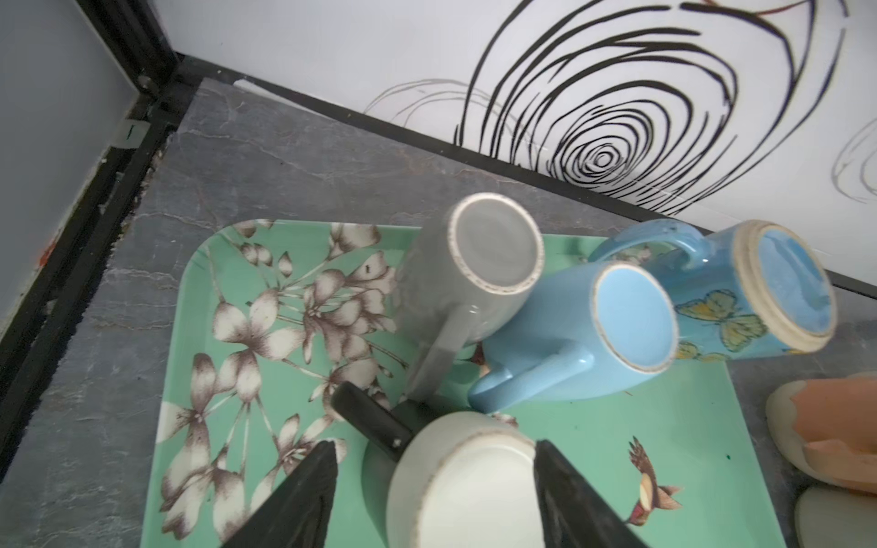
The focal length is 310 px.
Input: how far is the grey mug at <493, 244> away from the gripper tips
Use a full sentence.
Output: Measured at the fingertips, my distance to the grey mug at <493, 244> is 95 mm.
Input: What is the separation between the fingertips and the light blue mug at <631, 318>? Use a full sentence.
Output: From the fingertips, the distance to the light blue mug at <631, 318> comes to 128 mm.
